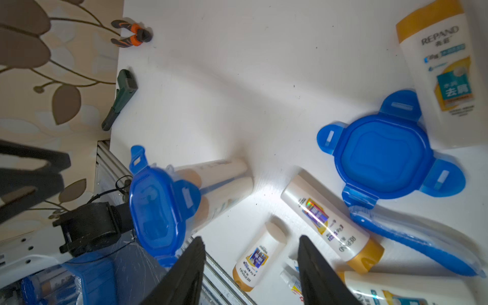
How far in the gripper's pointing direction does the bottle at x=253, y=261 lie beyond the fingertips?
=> Roughly 96 millimetres.
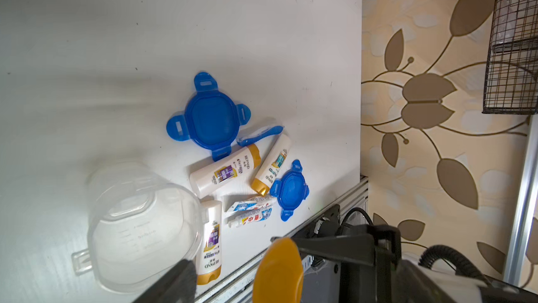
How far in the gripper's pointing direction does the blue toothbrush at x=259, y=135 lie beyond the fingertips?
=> Roughly 293 millimetres.
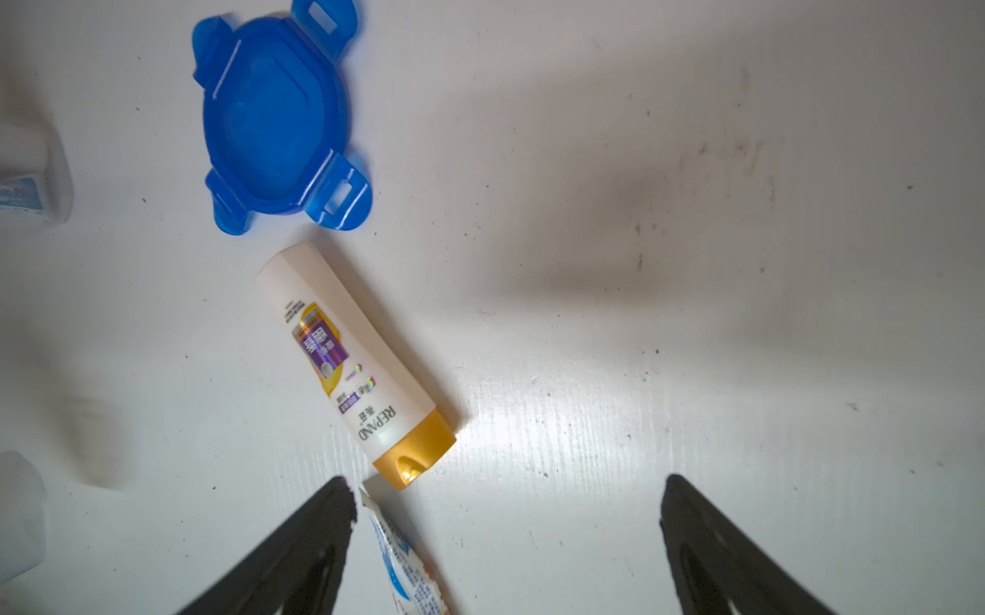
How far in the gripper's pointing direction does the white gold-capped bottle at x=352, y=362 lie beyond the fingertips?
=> Roughly 71 millimetres.
